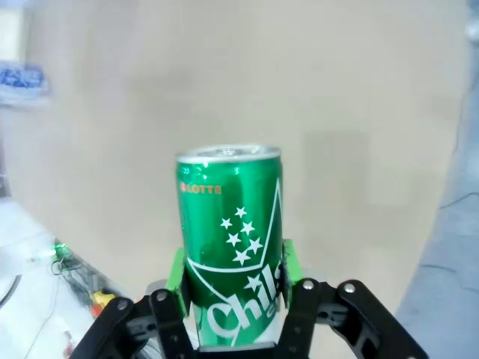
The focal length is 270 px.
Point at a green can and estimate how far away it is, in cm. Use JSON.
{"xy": [228, 185], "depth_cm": 10.7}
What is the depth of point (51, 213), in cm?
55.4
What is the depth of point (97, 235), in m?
0.447
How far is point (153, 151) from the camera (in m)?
0.320
